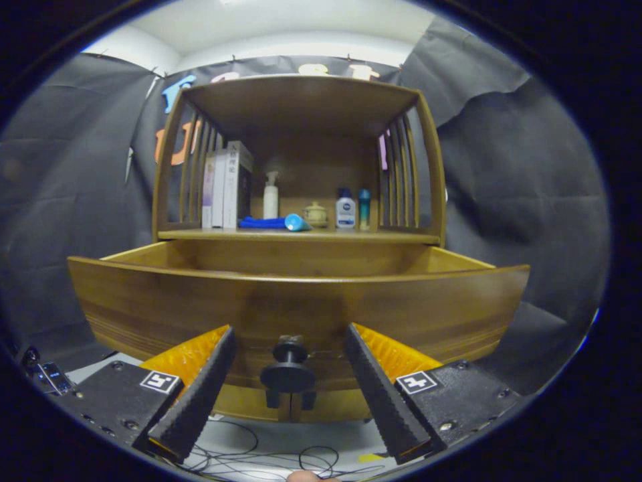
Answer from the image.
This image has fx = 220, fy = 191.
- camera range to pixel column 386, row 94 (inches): 15
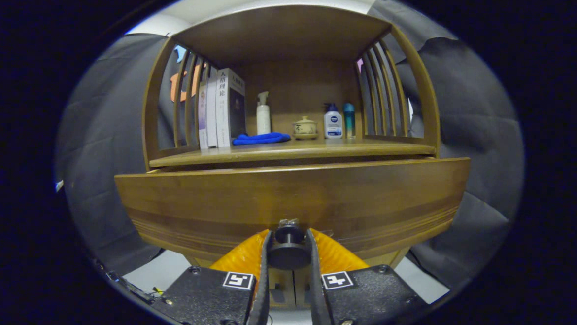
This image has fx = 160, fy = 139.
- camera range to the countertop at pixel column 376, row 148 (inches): 8
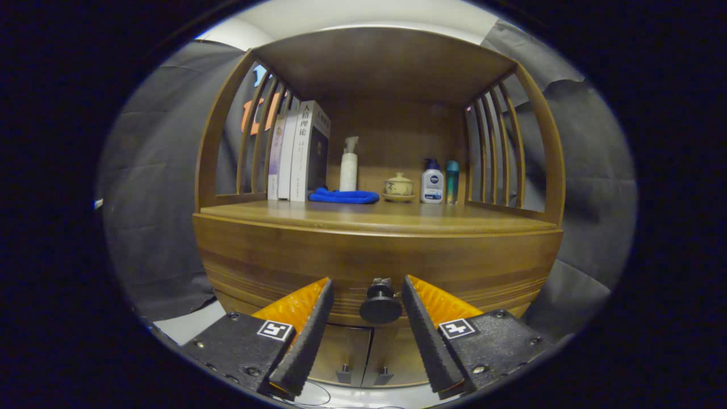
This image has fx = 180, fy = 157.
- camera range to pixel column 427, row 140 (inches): 19
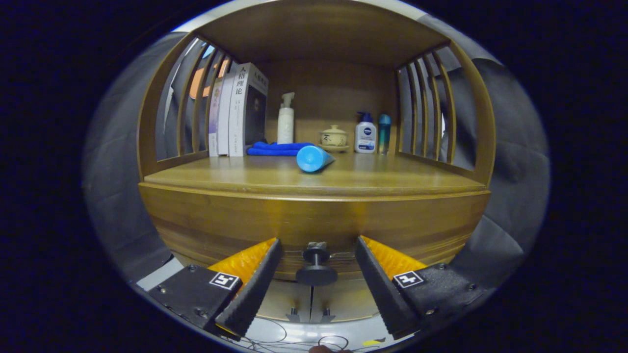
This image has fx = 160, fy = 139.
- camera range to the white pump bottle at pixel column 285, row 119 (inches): 16
